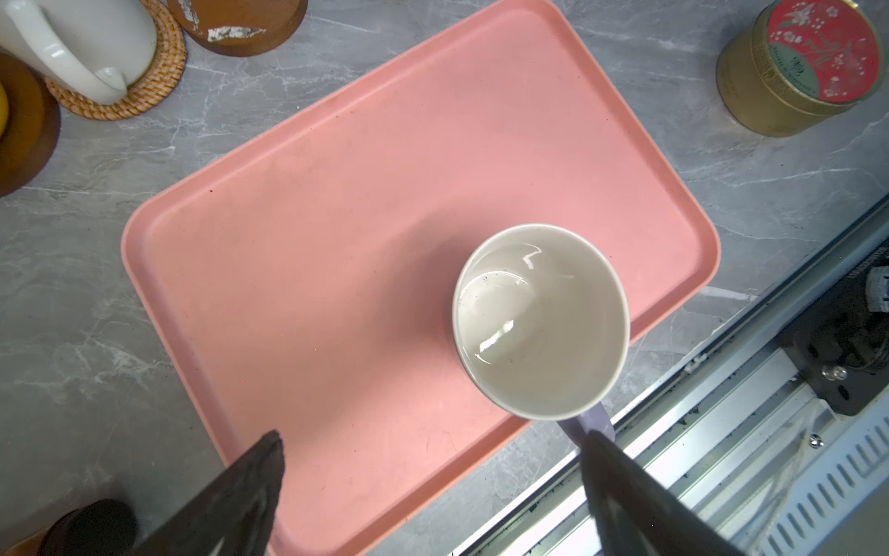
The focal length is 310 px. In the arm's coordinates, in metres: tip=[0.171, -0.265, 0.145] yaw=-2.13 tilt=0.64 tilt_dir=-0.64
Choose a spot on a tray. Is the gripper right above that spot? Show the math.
Tray: pixel (337, 217)
Going straight down, the gripper lands at: (418, 382)
Error right in the image ≈ -0.063 m
Error up in the image ≈ 0.114 m
Image right, in the arm's axes = (cos(yaw), sin(yaw)) = (cos(-2.13), sin(-2.13)) = (-0.531, -0.848)
Image up, in the arm's axes = (-sin(yaw), cos(yaw)) = (0.848, -0.531)
Move = error right × image right + error up × image up = -0.063 × (-0.531, -0.848) + 0.114 × (0.848, -0.531) = (0.130, -0.007) m
New position = tip + move = (0.171, -0.265) + (0.130, -0.007) = (0.301, -0.272) m
Distance to move = √(0.130² + (-0.007)²) = 0.130 m
Lined up (within 0.02 m)? 0.130 ≥ 0.02, so no
